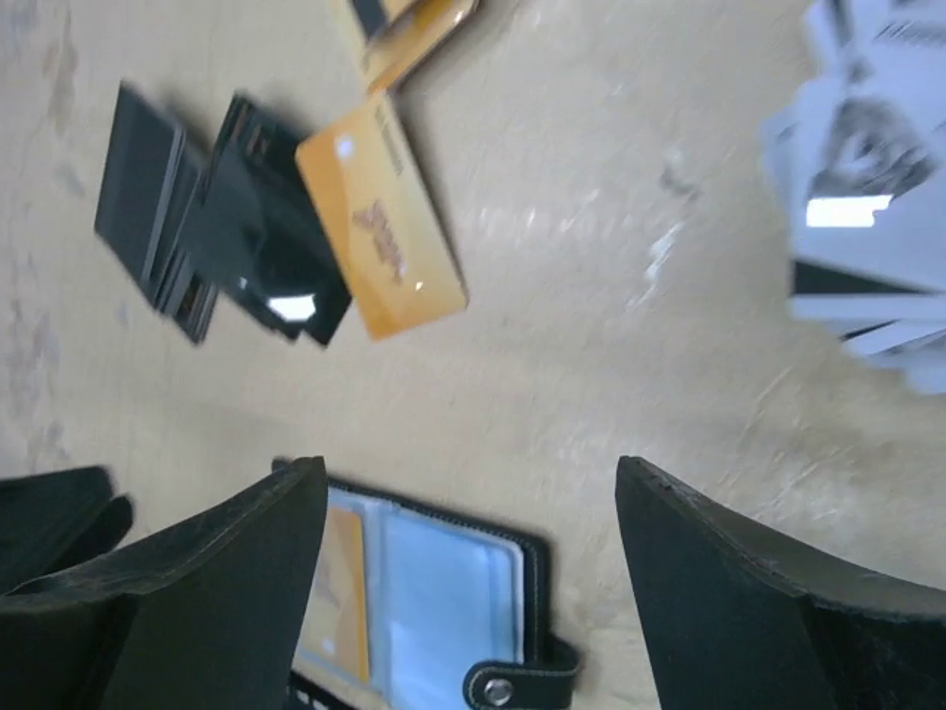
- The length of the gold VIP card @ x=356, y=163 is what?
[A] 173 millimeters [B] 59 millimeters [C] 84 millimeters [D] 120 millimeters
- C
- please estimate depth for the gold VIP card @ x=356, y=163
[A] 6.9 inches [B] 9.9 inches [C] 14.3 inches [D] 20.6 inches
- B
